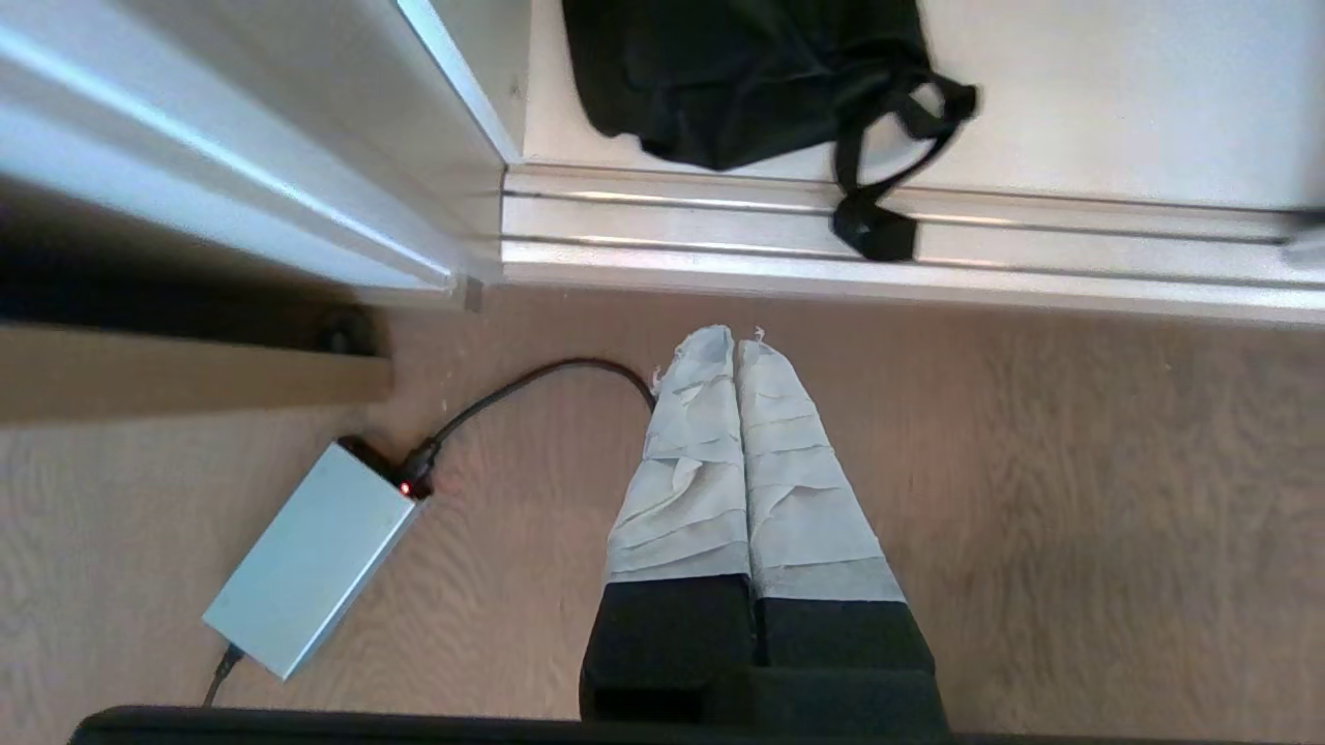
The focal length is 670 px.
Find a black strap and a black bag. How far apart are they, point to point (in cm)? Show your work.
Black strap: pixel (872, 229), depth ≈ 62.0 cm
Black bag: pixel (742, 81), depth ≈ 57.8 cm
Gap in the image plane ≈ 17.3 cm
Depth gap = 62.0 − 57.8 = 4.2 cm
Distance = √(gap in the image plane² + depth gap²) = √(17.3² + 4.2²) = 17.8 cm
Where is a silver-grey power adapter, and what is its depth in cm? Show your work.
Position in the image: (292, 588)
Opposite edges: (244, 652), (381, 470)
Apparent size = √((381 − 244)² + (652 − 470)²) = 228 px
True size ≈ 22.3 cm
Depth = focal length × true size / apparent size = 670 × 22.3 / 228 = 65.5 cm
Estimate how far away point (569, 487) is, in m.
0.71
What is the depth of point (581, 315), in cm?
71.7
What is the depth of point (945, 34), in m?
0.65
